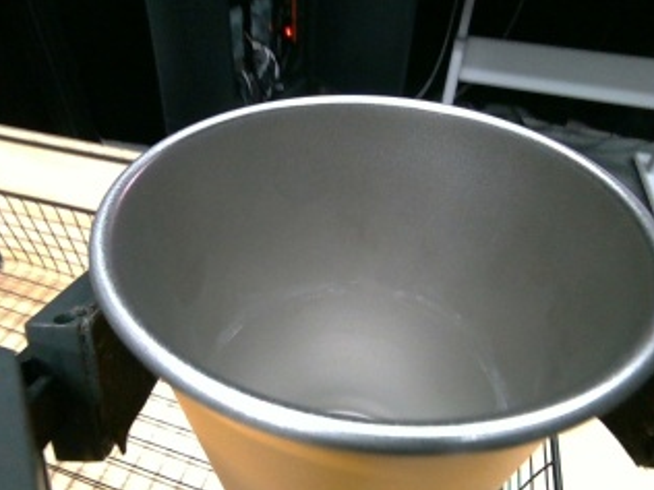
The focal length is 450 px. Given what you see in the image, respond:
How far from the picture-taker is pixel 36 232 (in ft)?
1.198

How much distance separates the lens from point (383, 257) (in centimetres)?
12.5

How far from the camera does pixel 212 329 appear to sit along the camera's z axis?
0.102 metres

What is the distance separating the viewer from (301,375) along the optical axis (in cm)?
13.4

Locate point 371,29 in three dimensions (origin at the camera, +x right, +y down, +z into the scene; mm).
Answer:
(147, -712, 1484)

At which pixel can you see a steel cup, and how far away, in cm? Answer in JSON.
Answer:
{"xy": [385, 296], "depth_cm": 13.0}

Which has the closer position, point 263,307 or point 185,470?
point 263,307

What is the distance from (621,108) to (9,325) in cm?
207.4

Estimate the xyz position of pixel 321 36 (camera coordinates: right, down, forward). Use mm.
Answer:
(-20, -818, 1753)

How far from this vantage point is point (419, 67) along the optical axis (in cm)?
182.4

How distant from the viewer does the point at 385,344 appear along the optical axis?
0.134m

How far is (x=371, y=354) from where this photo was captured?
136 millimetres

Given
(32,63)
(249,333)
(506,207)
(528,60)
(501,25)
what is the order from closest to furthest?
(506,207)
(249,333)
(32,63)
(528,60)
(501,25)

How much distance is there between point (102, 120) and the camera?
1476mm

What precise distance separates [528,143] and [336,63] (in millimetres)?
1772

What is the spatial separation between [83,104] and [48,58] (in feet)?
0.572

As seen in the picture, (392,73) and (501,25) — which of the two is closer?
(392,73)

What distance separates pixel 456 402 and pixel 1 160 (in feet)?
1.676
